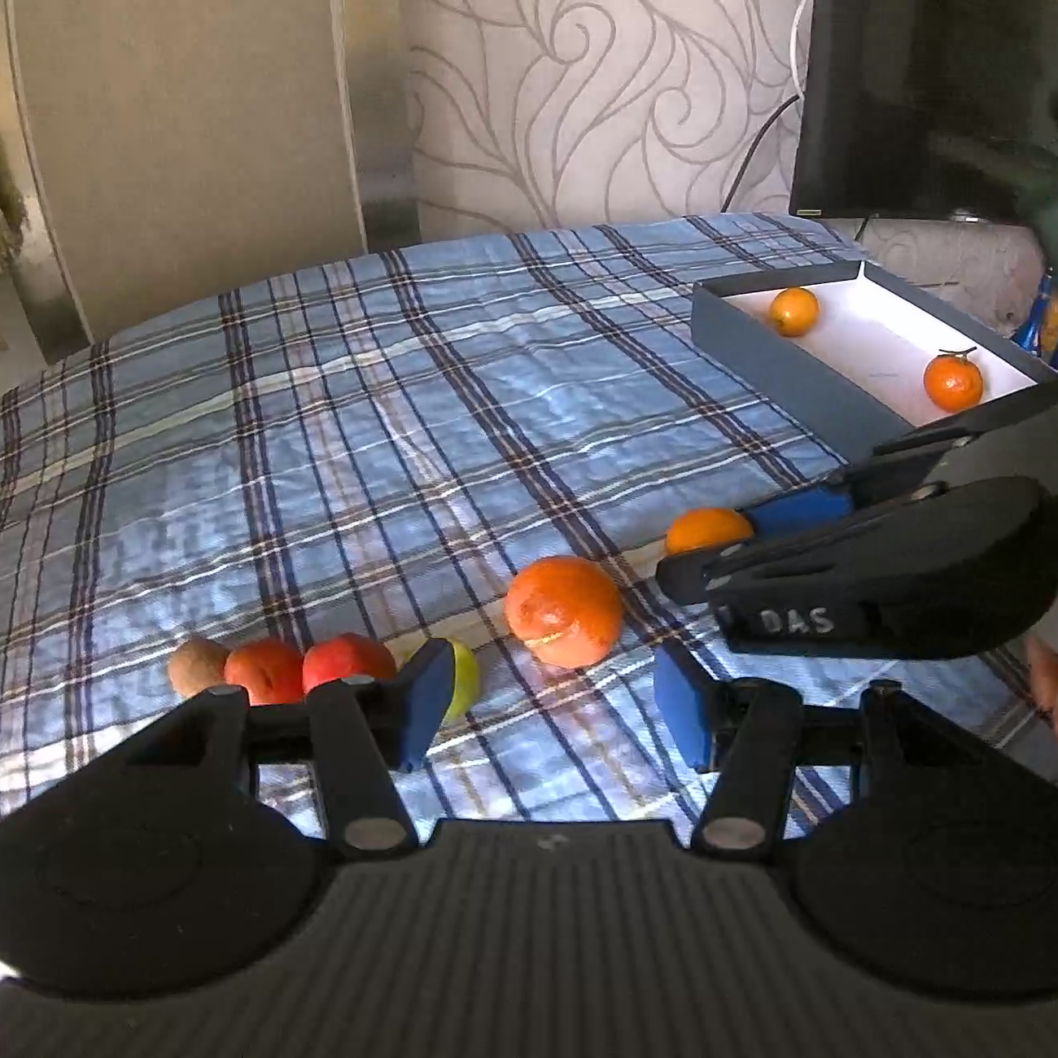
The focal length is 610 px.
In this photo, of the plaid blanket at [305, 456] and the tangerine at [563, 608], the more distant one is the plaid blanket.
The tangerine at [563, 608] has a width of 38 millimeters.
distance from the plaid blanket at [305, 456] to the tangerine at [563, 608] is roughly 177 millimeters
